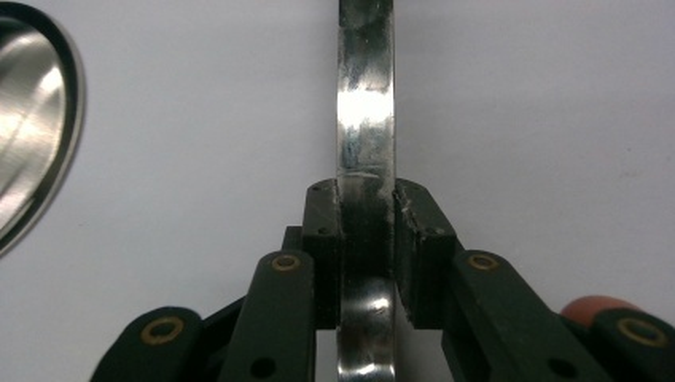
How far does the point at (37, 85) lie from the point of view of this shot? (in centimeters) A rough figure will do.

roughly 16 cm

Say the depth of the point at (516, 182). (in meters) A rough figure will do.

roughly 0.12 m

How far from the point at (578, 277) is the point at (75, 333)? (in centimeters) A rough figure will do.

roughly 18 cm

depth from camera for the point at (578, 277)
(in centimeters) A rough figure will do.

roughly 11 cm

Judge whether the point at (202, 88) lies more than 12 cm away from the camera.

yep

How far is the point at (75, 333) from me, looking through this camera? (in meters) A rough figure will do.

roughly 0.14 m

